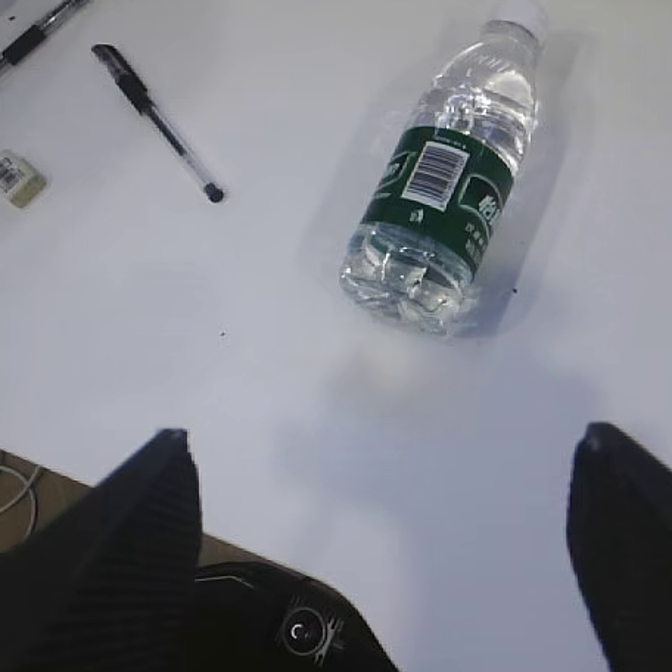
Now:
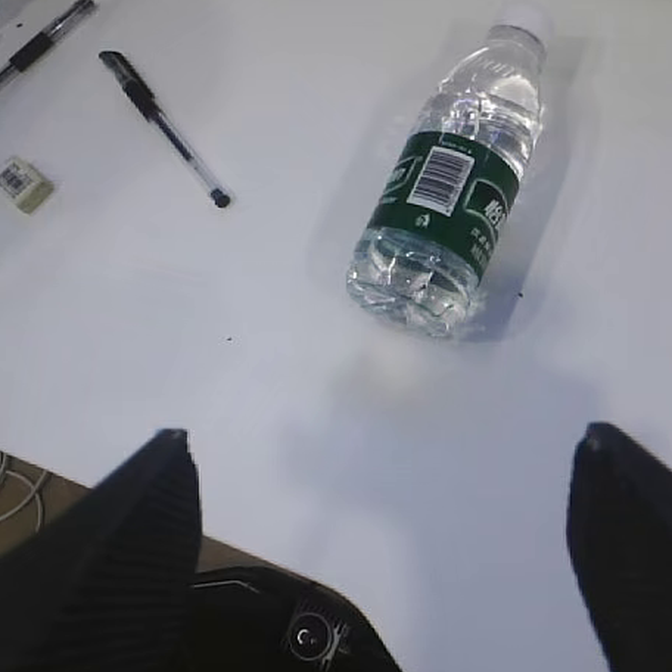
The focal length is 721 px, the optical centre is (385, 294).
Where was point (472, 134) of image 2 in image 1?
[466, 130]
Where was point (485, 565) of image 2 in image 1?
[478, 561]
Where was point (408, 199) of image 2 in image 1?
[402, 195]
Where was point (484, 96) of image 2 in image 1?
[478, 91]
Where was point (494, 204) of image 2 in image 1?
[488, 199]
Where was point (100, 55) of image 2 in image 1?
[93, 48]
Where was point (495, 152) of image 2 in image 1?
[490, 148]
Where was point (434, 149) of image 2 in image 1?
[428, 144]
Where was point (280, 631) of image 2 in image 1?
[274, 626]
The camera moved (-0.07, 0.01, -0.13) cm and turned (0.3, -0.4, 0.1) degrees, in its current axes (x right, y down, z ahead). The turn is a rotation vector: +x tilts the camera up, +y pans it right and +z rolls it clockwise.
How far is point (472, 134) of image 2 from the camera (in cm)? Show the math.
In image 1: (466, 130)
Lens distortion: small
Without the rotation = (466, 130) rotated by (-0.3, 0.4, -0.1) degrees = (471, 134)
Disparity in x = 471 - 472 = -1 px, too small to triangulate
Depth ≈ 33.6 cm
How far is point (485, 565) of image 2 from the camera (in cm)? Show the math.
In image 1: (478, 561)
Lens distortion: small
Without the rotation = (478, 561) rotated by (-0.3, 0.4, -0.1) degrees = (484, 565)
Disparity in x = 484 - 485 = -1 px, too small to triangulate
Depth ≈ 31.6 cm
